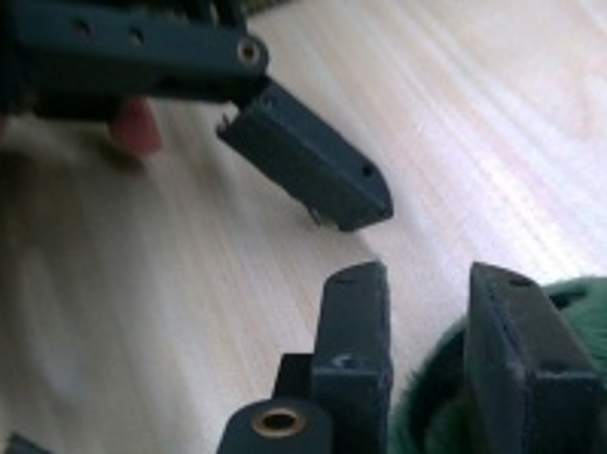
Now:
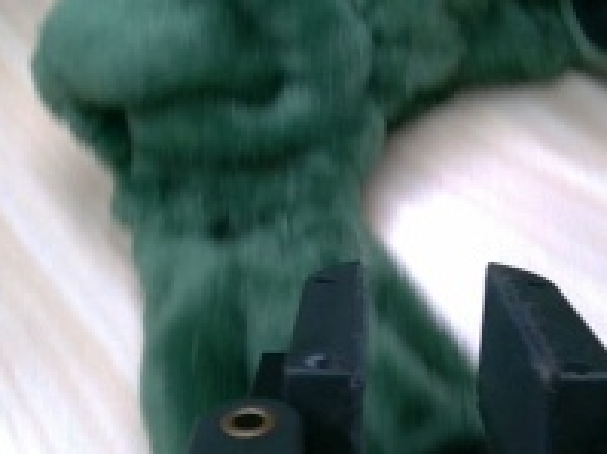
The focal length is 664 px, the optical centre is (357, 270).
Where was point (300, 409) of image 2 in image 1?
on the gripper
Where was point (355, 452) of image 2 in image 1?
on the gripper
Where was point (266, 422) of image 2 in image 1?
on the gripper
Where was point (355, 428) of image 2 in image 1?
on the gripper
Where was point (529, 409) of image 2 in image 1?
on the gripper
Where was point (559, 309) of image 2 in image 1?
on the gripper
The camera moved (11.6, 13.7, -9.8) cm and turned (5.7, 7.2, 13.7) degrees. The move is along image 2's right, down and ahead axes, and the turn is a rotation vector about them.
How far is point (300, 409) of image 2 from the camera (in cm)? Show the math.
In image 1: it moves with the camera, so can't triangulate
Depth by eye ≈ 7.3 cm
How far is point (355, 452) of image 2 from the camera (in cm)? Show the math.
In image 1: it moves with the camera, so can't triangulate
Depth by eye ≈ 7.4 cm
